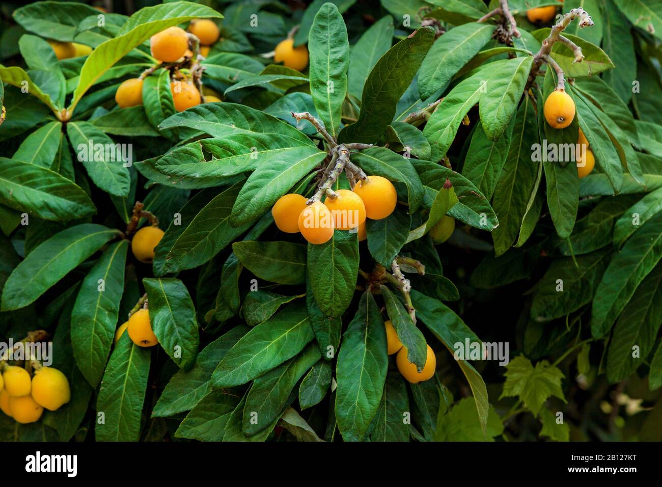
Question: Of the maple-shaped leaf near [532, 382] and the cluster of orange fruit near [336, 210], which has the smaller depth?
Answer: The cluster of orange fruit.

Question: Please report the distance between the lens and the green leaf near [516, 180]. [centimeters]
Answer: 90.6 centimeters.

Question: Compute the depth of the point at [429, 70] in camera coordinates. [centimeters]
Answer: 89.5 centimeters.

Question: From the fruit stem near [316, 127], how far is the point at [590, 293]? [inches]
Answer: 13.6 inches.

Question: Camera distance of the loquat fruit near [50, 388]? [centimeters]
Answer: 90.2 centimeters.

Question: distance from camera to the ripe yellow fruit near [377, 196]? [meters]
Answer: 0.804 meters.

